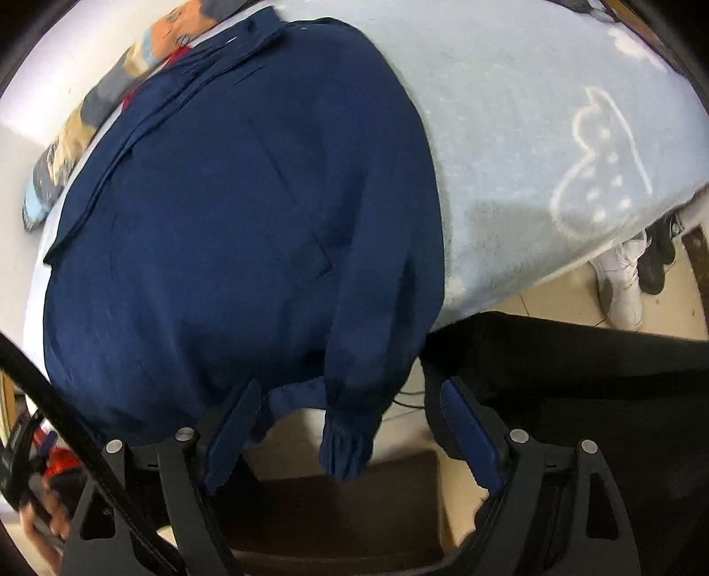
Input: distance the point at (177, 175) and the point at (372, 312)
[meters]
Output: That's roughly 0.147 m.
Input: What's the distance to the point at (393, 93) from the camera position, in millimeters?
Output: Somewhere near 98 mm.
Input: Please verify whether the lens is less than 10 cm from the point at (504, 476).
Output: yes
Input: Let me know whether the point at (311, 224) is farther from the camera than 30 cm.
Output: no
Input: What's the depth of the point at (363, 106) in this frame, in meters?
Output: That's 0.101 m.
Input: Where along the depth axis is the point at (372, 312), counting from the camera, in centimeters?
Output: Around 11.1 cm.
